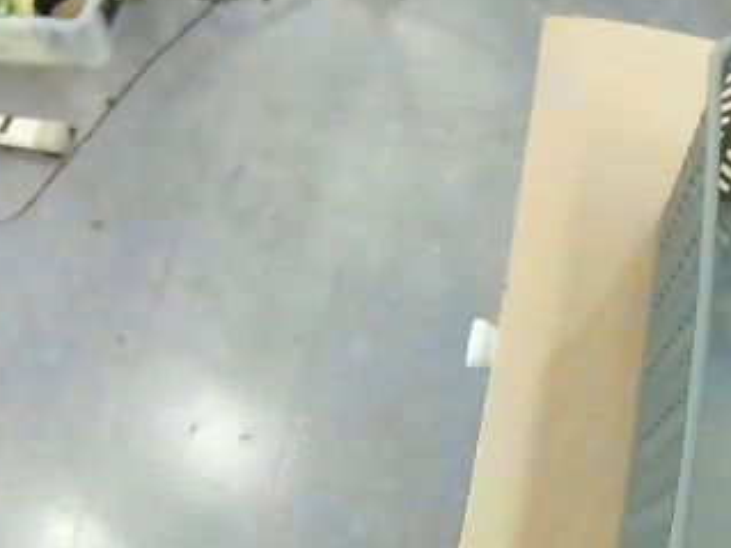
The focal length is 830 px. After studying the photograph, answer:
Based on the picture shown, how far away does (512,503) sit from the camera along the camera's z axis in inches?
14.83

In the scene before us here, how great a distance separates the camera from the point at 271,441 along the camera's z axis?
4.210 feet

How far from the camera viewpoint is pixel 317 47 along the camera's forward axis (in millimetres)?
1585

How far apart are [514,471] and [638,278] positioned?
120 millimetres

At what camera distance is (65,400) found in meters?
1.350

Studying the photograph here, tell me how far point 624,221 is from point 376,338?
92.8 centimetres

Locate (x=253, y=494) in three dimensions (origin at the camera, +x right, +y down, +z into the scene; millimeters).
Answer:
(-176, 338, 1251)

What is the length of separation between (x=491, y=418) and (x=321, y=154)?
113.9cm

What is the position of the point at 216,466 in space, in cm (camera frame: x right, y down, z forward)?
(-23.6, 30.0, 127.5)

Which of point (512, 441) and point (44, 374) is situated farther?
point (44, 374)

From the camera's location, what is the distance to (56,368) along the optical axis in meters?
1.378

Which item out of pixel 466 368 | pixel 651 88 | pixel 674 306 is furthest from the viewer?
pixel 466 368

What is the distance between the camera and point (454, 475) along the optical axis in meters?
1.234

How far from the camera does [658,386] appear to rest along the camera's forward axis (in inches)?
13.37

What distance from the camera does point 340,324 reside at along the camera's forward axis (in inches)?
53.38

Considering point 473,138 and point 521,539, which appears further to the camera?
point 473,138

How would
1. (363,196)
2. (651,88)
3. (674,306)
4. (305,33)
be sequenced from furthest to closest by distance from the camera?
(305,33) → (363,196) → (651,88) → (674,306)

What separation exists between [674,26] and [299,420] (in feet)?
3.458

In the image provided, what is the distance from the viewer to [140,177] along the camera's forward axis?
59.54 inches

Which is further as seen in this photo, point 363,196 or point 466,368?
point 363,196

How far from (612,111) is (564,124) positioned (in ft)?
0.101

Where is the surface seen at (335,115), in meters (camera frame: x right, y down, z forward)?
(-0.056, -0.292, 1.519)

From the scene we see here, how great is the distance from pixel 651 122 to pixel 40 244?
128.8 cm
